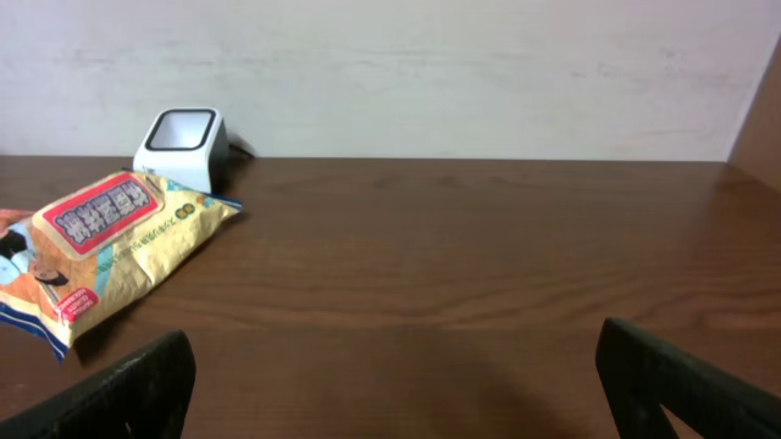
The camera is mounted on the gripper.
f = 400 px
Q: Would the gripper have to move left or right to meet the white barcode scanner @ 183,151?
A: Left
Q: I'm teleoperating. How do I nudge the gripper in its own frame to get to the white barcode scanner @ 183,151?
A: Left by 0.235 metres, down by 0.047 metres, forward by 0.367 metres
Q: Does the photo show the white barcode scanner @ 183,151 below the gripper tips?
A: No
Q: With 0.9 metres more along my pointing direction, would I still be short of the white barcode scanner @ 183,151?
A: No
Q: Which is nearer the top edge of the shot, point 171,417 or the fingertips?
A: The fingertips
